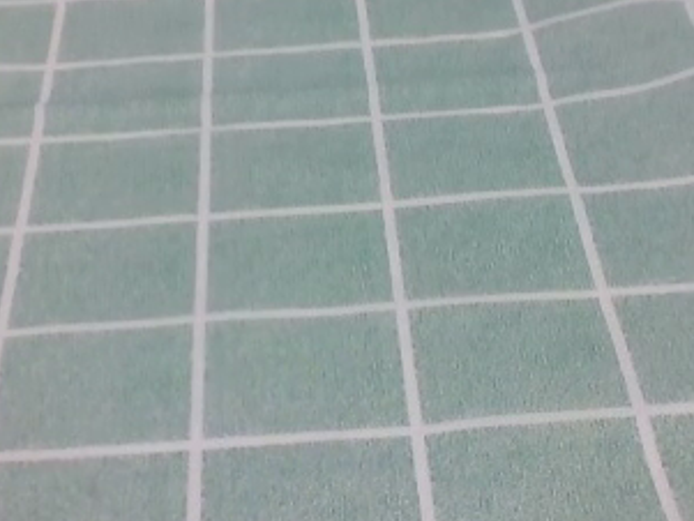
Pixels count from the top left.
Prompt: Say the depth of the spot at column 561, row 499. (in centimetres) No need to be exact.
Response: 27 cm

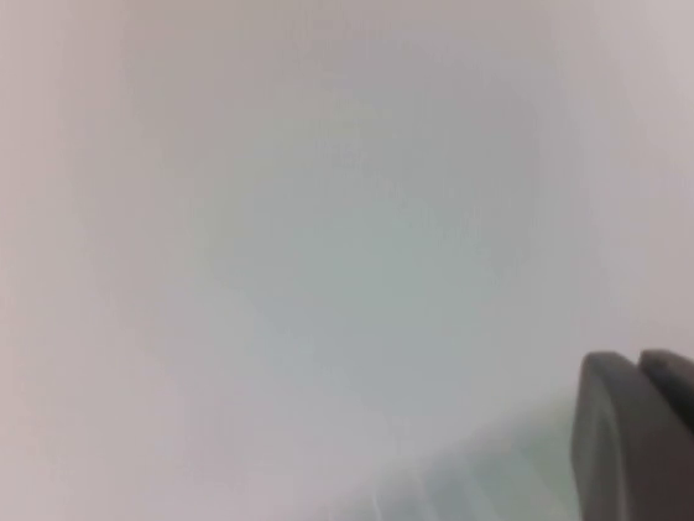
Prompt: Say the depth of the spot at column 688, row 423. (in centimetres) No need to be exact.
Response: 8 cm

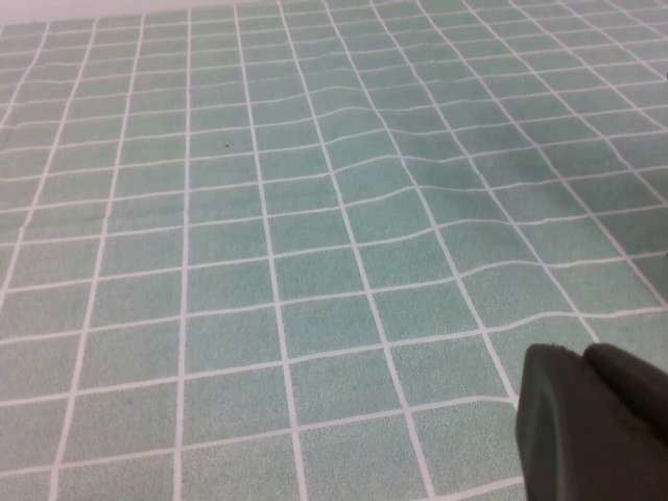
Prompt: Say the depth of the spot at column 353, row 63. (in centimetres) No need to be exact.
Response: 53 cm

